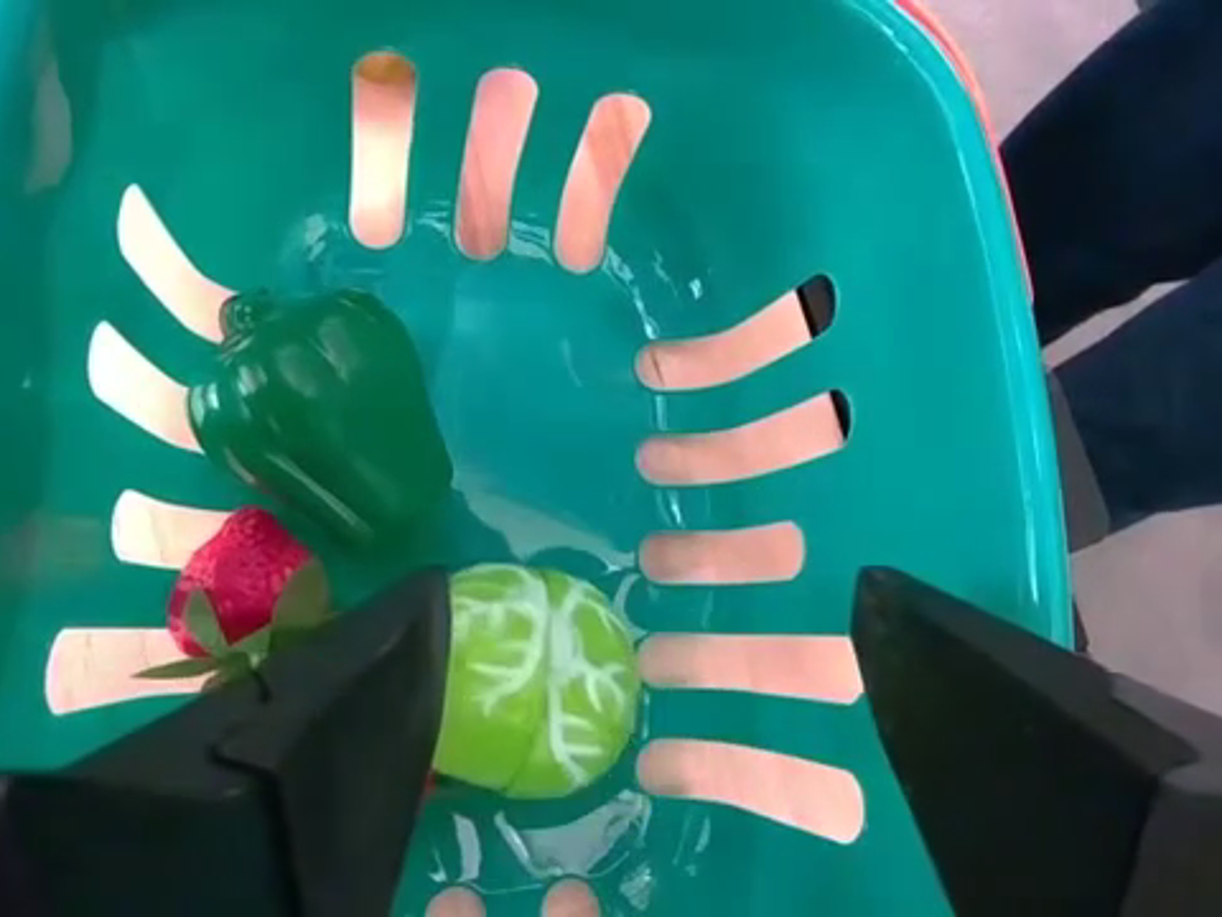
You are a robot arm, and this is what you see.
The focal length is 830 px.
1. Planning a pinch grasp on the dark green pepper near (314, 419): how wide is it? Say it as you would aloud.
Five centimetres.
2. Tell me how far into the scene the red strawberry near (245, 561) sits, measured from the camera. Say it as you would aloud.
Seventeen centimetres.
